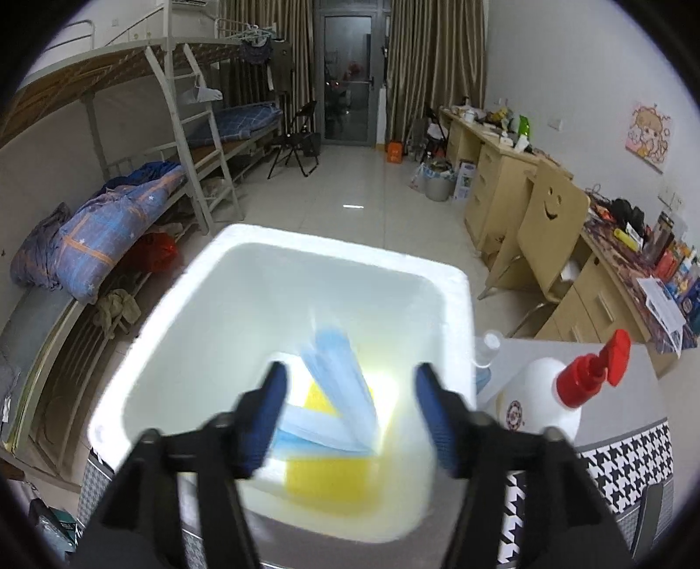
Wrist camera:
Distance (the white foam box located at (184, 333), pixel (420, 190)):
2.430 m
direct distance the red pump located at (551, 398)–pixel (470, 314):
0.079 m
